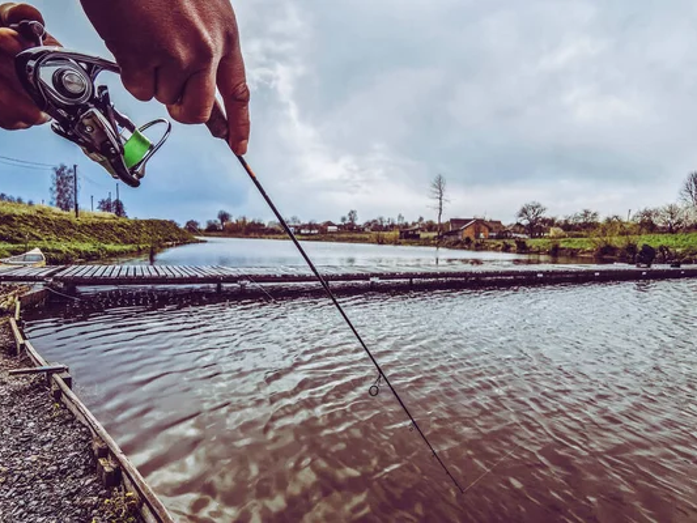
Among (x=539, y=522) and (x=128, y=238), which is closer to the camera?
(x=539, y=522)

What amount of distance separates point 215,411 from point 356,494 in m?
2.37

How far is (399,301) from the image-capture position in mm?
13909

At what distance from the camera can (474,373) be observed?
6.73 metres

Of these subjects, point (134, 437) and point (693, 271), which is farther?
point (693, 271)

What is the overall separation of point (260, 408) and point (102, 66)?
4.74 metres

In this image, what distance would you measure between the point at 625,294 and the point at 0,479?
21083mm

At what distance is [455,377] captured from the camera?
6.51 metres

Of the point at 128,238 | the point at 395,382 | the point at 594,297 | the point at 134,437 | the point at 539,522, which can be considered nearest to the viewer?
the point at 539,522

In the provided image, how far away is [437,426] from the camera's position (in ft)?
16.0

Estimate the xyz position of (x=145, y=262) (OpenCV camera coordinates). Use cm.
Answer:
(-1471, 6, 2482)

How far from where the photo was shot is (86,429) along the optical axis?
3.41 metres

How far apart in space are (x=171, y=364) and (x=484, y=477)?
540 centimetres

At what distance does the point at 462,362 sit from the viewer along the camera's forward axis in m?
7.28

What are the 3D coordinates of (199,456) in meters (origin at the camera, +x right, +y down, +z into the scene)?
(-1.70, 2.22, 3.92)

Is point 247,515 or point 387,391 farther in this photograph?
point 387,391

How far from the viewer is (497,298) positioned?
15.2 meters

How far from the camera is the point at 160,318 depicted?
9.73 m

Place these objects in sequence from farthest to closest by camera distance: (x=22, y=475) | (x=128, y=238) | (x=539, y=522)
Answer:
(x=128, y=238), (x=539, y=522), (x=22, y=475)

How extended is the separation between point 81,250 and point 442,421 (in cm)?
2891

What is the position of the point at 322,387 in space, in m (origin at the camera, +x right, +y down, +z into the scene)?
(-0.44, 2.10, 5.83)

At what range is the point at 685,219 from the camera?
55046mm

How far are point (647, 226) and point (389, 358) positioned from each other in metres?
63.7
